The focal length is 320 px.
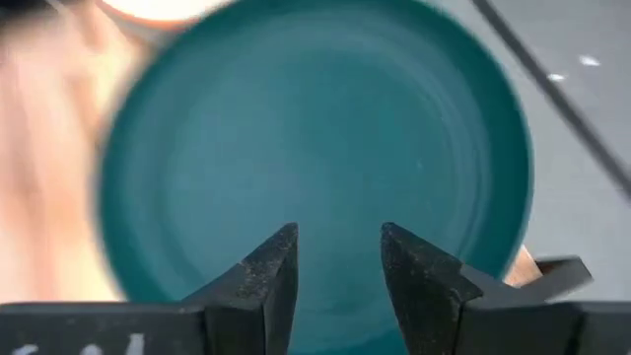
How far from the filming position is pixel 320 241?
184 mm

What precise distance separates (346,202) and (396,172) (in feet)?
0.117

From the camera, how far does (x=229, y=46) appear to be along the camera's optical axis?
8.47 inches

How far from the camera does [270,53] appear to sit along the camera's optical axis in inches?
8.44

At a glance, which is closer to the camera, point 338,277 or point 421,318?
point 421,318

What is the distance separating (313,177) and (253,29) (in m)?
0.109

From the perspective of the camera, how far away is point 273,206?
19.2 cm

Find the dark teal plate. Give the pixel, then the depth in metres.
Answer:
[315, 138], 0.202 metres

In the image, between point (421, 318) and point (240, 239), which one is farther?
point (240, 239)

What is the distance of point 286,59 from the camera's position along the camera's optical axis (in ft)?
0.700

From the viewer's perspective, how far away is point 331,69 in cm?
21.0

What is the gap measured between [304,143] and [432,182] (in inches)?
3.19

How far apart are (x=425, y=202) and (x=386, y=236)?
0.096m

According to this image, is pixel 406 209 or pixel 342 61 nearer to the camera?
pixel 406 209

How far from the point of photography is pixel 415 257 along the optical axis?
0.078 m

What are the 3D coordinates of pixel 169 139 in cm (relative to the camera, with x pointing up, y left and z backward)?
(2.6, 9.4, -20.6)

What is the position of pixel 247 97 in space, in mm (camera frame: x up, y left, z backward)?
(54, 44, -213)

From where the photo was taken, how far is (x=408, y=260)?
83mm
